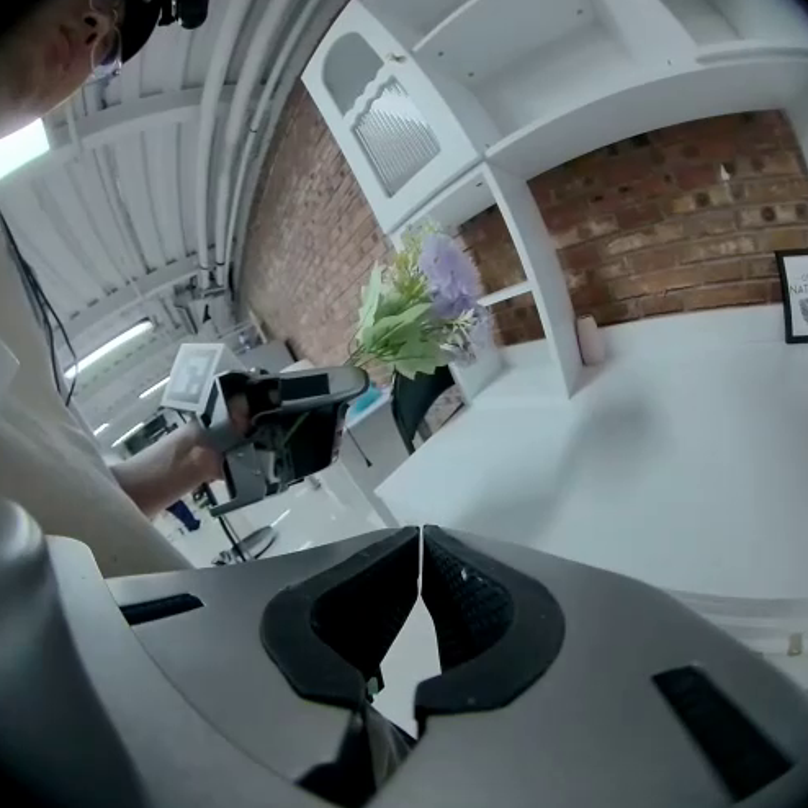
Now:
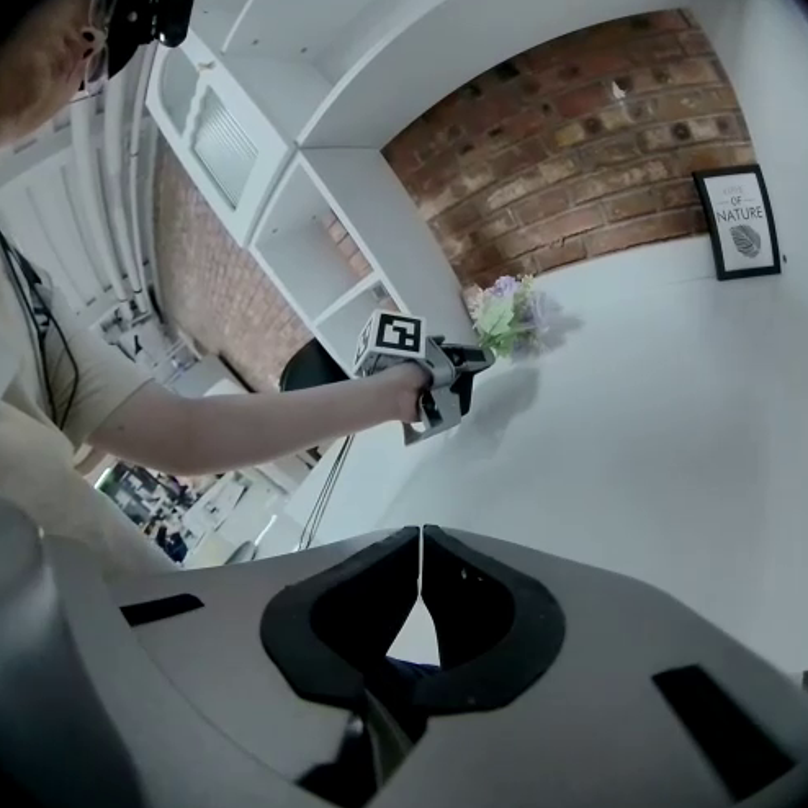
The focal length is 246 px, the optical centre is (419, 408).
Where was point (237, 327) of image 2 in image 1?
[316, 318]
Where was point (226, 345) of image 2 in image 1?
[297, 334]
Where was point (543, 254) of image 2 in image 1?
[647, 301]
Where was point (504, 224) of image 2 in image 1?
[618, 269]
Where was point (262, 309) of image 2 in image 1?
[351, 305]
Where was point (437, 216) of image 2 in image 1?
[560, 250]
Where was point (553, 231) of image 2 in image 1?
[659, 283]
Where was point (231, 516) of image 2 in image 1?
hidden
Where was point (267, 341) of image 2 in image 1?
[344, 337]
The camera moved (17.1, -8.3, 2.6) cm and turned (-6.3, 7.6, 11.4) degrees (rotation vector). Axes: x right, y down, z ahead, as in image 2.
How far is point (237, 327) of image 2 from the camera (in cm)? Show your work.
Same point in image 1: (316, 318)
Lens distortion: too large to triangulate
Estimated depth ~ 143.3 cm
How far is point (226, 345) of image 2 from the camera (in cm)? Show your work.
Same point in image 1: (297, 334)
Lens distortion: too large to triangulate
Estimated depth ~ 176.4 cm
